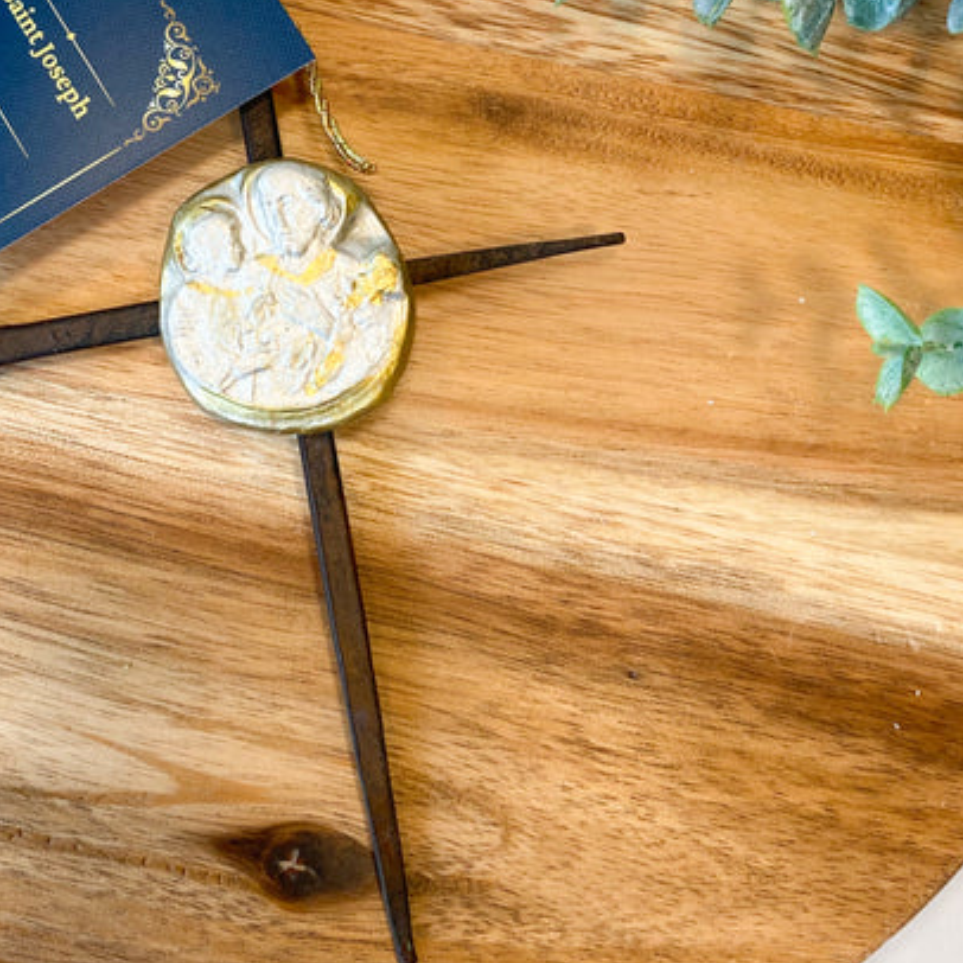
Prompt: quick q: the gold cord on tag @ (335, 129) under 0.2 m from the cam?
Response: No

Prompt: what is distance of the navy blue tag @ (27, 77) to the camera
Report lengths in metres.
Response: The navy blue tag @ (27, 77) is at a depth of 0.368 m.

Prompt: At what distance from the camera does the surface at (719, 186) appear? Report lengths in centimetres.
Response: From the viewpoint of this photo, the surface at (719, 186) is 37.1 cm away.

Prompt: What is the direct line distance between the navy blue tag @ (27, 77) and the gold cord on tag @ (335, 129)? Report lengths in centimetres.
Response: The distance from the navy blue tag @ (27, 77) to the gold cord on tag @ (335, 129) is 5.7 cm.

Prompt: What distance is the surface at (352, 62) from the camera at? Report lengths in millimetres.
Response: In this image, the depth of the surface at (352, 62) is roughly 376 mm.

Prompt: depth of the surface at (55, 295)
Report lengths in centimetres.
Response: From where the picture was taken, the surface at (55, 295) is about 36.7 cm away.

